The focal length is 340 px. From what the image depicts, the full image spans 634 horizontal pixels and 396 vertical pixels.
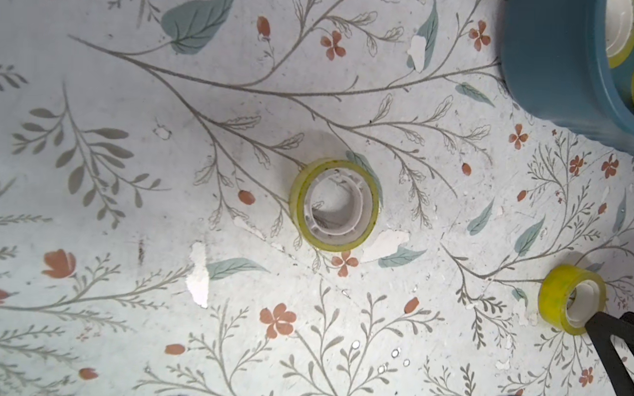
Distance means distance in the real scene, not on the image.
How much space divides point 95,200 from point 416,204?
15.6cm

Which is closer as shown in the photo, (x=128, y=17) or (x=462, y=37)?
(x=128, y=17)

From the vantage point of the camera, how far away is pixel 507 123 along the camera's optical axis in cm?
20.0

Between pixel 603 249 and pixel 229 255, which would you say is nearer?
pixel 229 255

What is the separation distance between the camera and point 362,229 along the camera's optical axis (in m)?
0.169

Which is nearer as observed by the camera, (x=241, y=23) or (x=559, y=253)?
(x=241, y=23)

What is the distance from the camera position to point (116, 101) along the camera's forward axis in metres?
0.150

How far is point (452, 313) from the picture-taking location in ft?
0.686

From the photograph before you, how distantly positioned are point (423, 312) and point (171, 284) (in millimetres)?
144

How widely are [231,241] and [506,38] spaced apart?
0.179 m

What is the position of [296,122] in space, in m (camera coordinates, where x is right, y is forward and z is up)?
(-0.009, 0.170, 0.034)

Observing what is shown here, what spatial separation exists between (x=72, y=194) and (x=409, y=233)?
162 mm

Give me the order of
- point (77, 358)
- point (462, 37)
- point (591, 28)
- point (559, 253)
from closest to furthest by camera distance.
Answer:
1. point (591, 28)
2. point (77, 358)
3. point (462, 37)
4. point (559, 253)

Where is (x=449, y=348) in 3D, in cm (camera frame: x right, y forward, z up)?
(8.9, 21.2, -9.6)

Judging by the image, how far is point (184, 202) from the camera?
0.162 metres

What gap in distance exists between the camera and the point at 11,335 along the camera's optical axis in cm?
15.1

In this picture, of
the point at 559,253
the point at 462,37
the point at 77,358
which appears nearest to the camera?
the point at 77,358

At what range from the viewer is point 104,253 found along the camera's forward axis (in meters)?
0.156

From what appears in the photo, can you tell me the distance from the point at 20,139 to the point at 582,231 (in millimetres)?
327

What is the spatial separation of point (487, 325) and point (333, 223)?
137 millimetres

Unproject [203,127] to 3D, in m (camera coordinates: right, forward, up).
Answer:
(-0.050, 0.160, 0.029)

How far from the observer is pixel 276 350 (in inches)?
7.13

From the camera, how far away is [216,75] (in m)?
0.159
